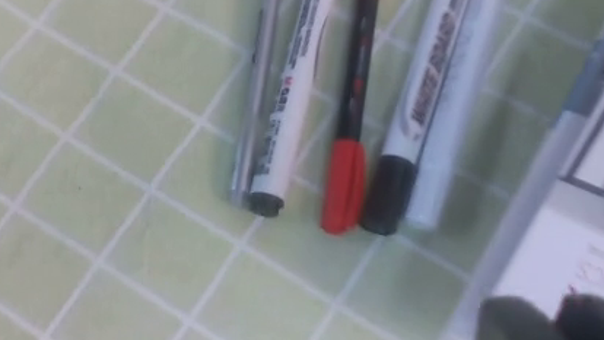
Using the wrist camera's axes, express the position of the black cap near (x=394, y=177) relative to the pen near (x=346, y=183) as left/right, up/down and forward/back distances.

right: 1.9 centimetres, then up: 0.2 centimetres, then back: 0.4 centimetres

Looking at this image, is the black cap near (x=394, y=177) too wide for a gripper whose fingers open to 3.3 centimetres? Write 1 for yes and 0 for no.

0

